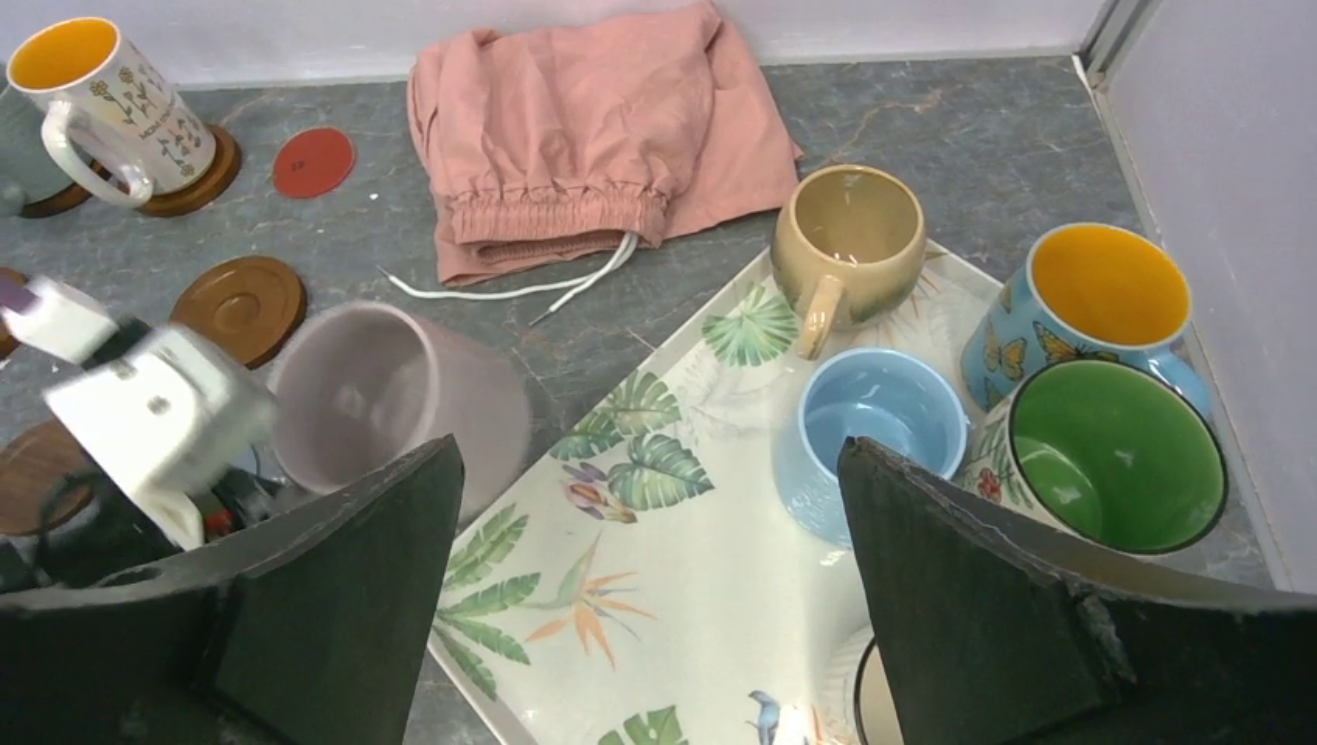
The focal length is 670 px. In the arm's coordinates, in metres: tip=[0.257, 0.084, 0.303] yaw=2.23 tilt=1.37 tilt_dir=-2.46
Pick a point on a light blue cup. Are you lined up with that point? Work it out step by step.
Light blue cup: at (879, 396)
Where the gripper would land if it went straight down: (694, 624)
Error right in the picture ≈ 0.121 m
Error up in the picture ≈ 0.132 m
Picture right, in the arm's axes = (cos(yaw), sin(yaw)) = (cos(2.23), sin(2.23)) = (-0.612, 0.790)
Picture up, in the arm's axes = (-sin(yaw), cos(yaw)) = (-0.790, -0.612)
Move = error right × picture right + error up × picture up = 0.121 × (-0.612, 0.790) + 0.132 × (-0.790, -0.612) = (-0.178, 0.015) m
New position = tip + move = (0.257, 0.084) + (-0.178, 0.015) = (0.079, 0.099) m
Length of the move = √((-0.178)² + 0.015²) = 0.179 m
Lined up (within 0.02 m)? 0.179 ≥ 0.02, so no
